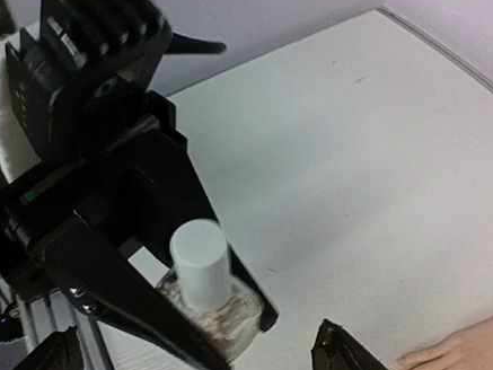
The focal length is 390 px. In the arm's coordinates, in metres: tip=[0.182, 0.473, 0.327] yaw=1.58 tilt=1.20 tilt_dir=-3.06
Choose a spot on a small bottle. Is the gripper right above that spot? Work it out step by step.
Small bottle: pixel (213, 298)
Going straight down, the gripper lands at: (222, 364)
Gap right in the picture ≈ 0.001 m
Gap up in the picture ≈ 0.017 m
Picture right, in the arm's axes = (cos(yaw), sin(yaw)) = (cos(1.58), sin(1.58)) = (-0.009, 1.000)
Picture up, in the arm's axes = (-sin(yaw), cos(yaw)) = (-1.000, -0.009)
Move = gap right × picture right + gap up × picture up = 0.001 × (-0.009, 1.000) + 0.017 × (-1.000, -0.009) = (-0.017, 0.001) m
New position = tip + move = (0.182, 0.473) + (-0.017, 0.001) = (0.165, 0.474) m
Length of the move = √((-0.017)² + 0.001²) = 0.017 m
Lined up (within 0.02 m)? 0.017 < 0.02, so yes
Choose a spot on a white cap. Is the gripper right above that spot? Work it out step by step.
White cap: pixel (199, 244)
Going straight down, the gripper lands at: (222, 364)
Gap right in the picture ≈ 0.000 m
Gap up in the picture ≈ 0.025 m
Picture right, in the arm's axes = (cos(yaw), sin(yaw)) = (cos(1.58), sin(1.58)) = (-0.009, 1.000)
Picture up, in the arm's axes = (-sin(yaw), cos(yaw)) = (-1.000, -0.009)
Move = gap right × picture right + gap up × picture up = 0.000 × (-0.009, 1.000) + 0.025 × (-1.000, -0.009) = (-0.025, 0.000) m
New position = tip + move = (0.182, 0.473) + (-0.025, 0.000) = (0.157, 0.473) m
Length of the move = √((-0.025)² + 0.000²) = 0.025 m
Lined up (within 0.02 m)? 0.025 ≥ 0.02, so no
